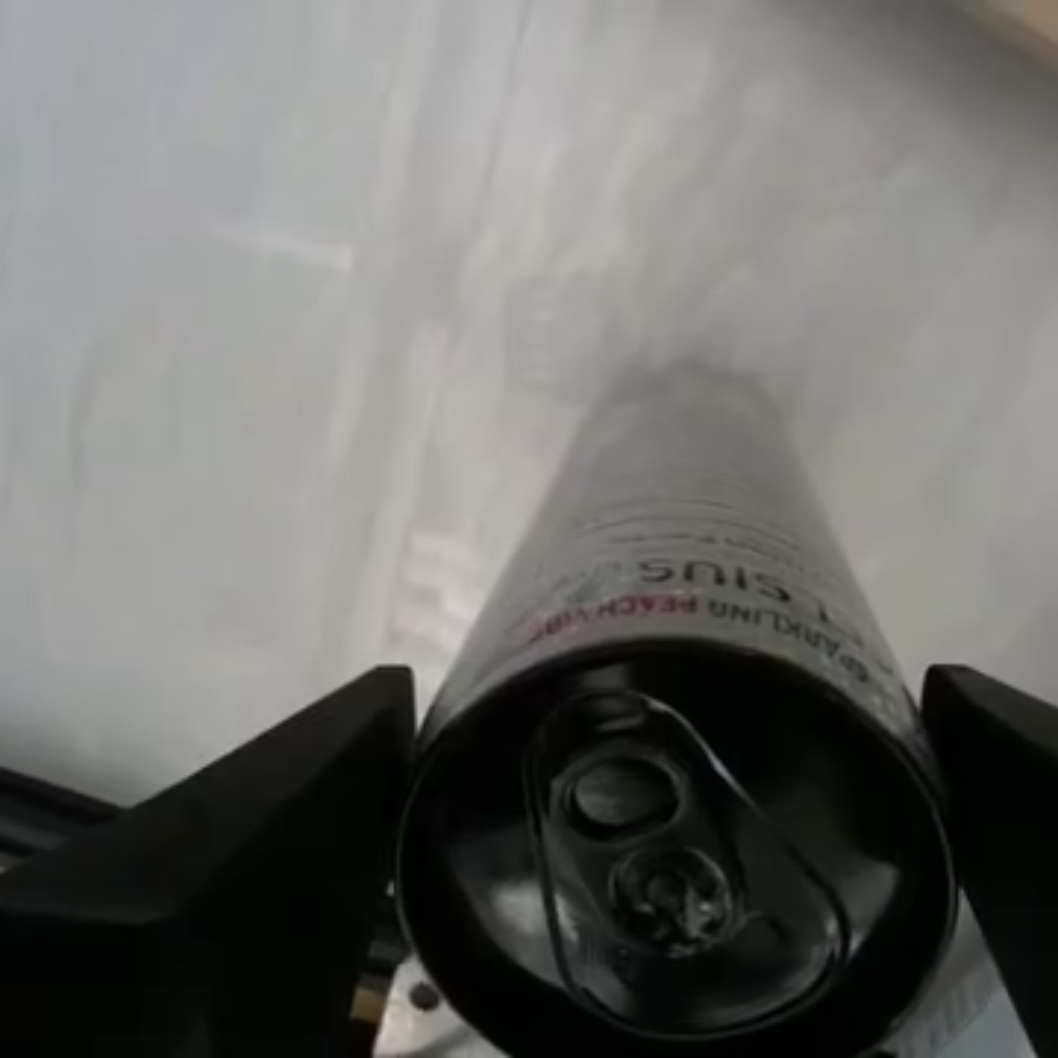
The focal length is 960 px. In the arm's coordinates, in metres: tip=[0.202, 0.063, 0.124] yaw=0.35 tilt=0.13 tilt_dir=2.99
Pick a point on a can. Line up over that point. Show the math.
Can: at (674, 768)
Spot straight below the gripper: (660, 704)
Gap right in the picture ≈ 0.002 m
Gap up in the picture ≈ 0.003 m
Picture right, in the arm's axes = (cos(yaw), sin(yaw)) = (cos(0.35), sin(0.35)) = (0.939, 0.343)
Picture up, in the arm's axes = (-sin(yaw), cos(yaw)) = (-0.343, 0.939)
Move = gap right × picture right + gap up × picture up = 0.002 × (0.939, 0.343) + 0.003 × (-0.343, 0.939) = (0.001, 0.004) m
Goal = tip + move = (0.202, 0.063) + (0.001, 0.004) = (0.203, 0.067) m
Length of the move = √(0.001² + 0.004²) = 0.004 m
Lined up to begin with (within 0.02 m)? 0.004 < 0.02, so yes
